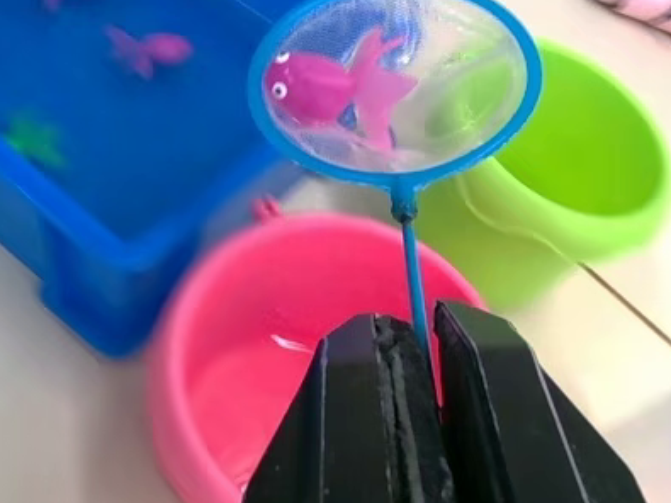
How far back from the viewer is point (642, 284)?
1.218 ft

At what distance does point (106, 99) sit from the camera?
30.4cm

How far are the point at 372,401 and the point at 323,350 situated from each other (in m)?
0.012

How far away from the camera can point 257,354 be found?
25.6 cm

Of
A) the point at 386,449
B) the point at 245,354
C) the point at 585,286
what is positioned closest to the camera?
the point at 386,449

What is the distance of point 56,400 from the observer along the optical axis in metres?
0.241

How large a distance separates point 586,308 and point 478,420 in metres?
0.307

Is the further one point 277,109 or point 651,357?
point 651,357

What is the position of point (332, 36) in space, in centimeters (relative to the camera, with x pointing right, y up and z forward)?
(-0.1, 5.6, 17.7)

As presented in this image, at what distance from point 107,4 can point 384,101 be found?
0.217m

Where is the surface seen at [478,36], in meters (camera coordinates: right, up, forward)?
(0.037, 0.056, 0.175)

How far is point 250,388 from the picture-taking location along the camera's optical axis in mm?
249

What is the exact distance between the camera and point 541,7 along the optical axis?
1.704 feet

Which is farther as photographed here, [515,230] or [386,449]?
[515,230]

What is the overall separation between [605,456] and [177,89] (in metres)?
0.291

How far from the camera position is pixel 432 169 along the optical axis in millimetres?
165

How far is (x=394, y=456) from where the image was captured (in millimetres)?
63

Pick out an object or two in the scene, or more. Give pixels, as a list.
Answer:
- net (394, 79)
